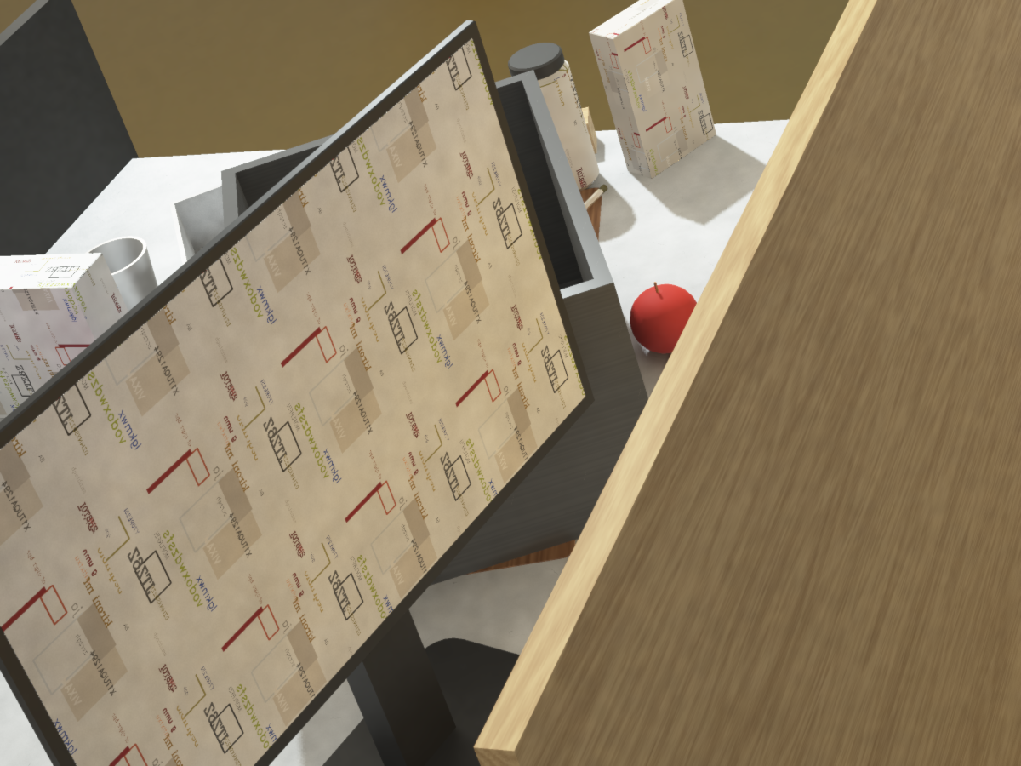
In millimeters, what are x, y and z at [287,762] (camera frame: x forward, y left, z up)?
(1577, 168, -285)

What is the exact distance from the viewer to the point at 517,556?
169.8cm

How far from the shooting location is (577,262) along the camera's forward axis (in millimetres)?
2009

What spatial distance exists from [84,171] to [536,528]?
39.27 inches

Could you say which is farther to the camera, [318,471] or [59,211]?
[59,211]

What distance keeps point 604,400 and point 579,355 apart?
62 millimetres

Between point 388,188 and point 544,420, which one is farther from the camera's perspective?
point 544,420

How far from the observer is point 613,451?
5.436 ft

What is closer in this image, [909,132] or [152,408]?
[152,408]

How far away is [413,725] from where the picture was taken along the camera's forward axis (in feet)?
4.926

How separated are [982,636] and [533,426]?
41.2 centimetres

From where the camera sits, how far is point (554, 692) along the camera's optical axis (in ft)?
3.128

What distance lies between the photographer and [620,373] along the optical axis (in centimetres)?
161.9

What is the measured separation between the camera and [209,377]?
1.277 metres

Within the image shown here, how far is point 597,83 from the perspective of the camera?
404.3 cm

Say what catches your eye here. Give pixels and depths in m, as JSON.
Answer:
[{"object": "box", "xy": [653, 84], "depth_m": 2.107}]

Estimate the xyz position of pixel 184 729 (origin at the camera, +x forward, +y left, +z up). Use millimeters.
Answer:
(1303, 202, -215)

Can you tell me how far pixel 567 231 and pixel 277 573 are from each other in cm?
71.9
